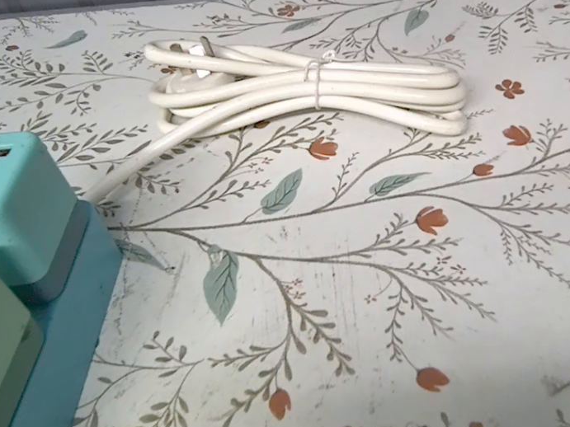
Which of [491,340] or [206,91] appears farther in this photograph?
[206,91]

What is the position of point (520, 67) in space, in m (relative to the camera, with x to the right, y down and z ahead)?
(0.146, -0.085, 0.319)

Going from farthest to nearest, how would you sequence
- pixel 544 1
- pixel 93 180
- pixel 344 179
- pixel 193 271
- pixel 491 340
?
pixel 544 1, pixel 93 180, pixel 344 179, pixel 193 271, pixel 491 340

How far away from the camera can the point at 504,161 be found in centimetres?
27.2

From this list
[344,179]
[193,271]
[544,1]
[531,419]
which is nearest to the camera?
[531,419]

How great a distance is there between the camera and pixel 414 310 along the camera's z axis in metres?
0.229

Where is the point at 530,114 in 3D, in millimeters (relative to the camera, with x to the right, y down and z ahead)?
(138, -52, 290)

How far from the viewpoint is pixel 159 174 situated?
310mm

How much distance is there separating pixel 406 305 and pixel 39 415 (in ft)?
0.441

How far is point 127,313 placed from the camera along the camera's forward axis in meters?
0.256

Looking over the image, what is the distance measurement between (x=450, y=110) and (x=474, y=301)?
4.21 inches

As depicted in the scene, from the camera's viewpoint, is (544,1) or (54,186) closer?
(54,186)

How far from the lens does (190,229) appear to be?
280mm

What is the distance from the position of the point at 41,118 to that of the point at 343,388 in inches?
9.71

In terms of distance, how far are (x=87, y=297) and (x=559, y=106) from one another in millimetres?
253

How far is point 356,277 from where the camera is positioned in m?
0.245

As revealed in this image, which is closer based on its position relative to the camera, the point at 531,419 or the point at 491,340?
the point at 531,419

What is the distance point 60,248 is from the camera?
22.8 centimetres

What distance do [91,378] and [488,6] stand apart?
1.057ft

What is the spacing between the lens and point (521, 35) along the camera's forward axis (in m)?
0.341

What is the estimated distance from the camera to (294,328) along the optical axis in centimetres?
23.5

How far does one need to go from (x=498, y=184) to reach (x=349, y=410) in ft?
0.417

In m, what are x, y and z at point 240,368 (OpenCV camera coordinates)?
(-0.015, 0.056, 0.229)
